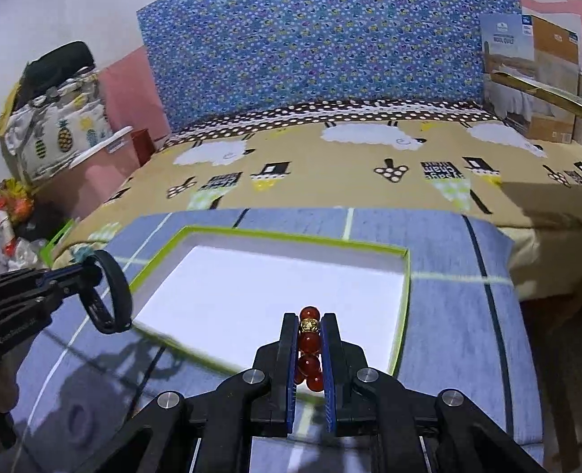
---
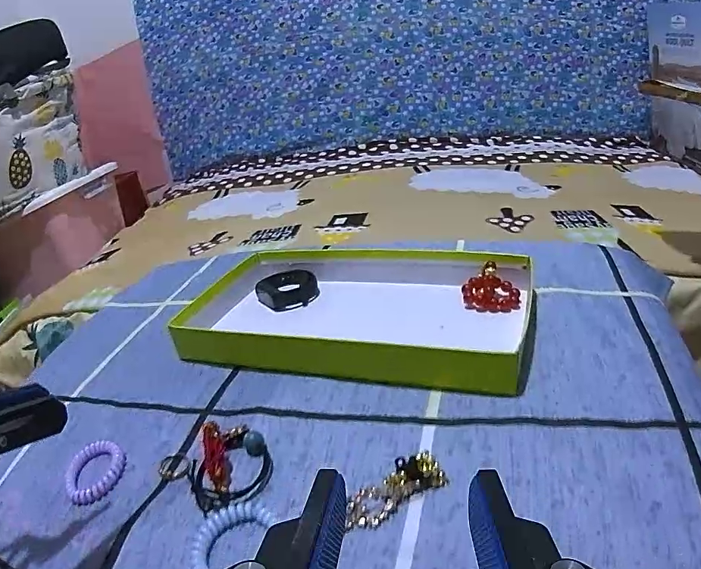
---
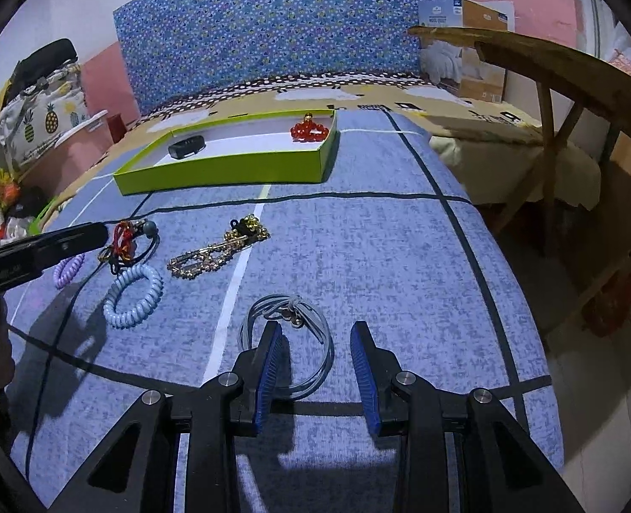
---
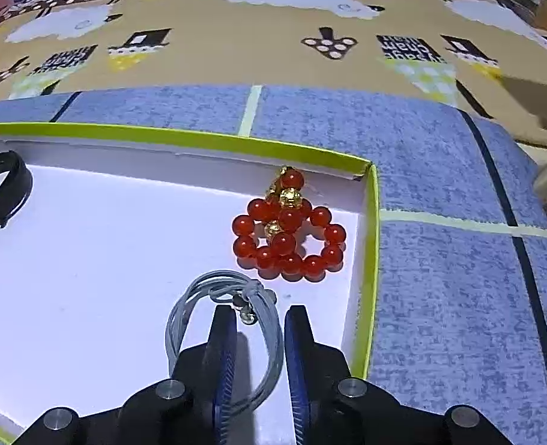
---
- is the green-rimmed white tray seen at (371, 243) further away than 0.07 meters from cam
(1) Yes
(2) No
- (1)
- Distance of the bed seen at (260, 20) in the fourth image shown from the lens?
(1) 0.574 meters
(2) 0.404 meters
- (1)
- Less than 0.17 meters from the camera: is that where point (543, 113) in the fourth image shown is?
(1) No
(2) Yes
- (1)
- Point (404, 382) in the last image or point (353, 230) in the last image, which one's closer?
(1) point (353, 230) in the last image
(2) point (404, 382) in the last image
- (2)
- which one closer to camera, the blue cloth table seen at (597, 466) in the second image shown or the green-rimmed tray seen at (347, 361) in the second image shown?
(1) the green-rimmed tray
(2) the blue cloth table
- (2)
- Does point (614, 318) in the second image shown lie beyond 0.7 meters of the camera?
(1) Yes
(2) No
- (2)
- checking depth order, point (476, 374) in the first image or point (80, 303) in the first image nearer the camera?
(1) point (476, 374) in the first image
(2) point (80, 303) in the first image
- (1)
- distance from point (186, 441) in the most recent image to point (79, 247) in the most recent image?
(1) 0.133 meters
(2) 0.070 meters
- (1)
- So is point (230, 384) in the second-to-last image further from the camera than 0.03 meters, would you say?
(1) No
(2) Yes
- (2)
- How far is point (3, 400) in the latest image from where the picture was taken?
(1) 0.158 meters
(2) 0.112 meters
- (2)
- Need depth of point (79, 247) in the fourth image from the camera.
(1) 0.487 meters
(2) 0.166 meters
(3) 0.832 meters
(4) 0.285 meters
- (2)
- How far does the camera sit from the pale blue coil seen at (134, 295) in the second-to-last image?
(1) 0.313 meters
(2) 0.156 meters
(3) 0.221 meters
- (2)
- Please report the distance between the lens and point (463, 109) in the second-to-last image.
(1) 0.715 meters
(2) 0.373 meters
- (1)
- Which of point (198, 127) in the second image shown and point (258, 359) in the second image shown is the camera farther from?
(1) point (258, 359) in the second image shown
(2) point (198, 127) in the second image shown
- (2)
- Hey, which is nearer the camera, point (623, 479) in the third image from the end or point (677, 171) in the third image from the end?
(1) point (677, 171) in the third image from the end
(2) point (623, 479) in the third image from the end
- (2)
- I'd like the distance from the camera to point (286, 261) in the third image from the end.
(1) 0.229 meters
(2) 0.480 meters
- (2)
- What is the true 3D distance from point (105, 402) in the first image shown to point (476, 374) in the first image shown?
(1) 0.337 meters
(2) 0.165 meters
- (1)
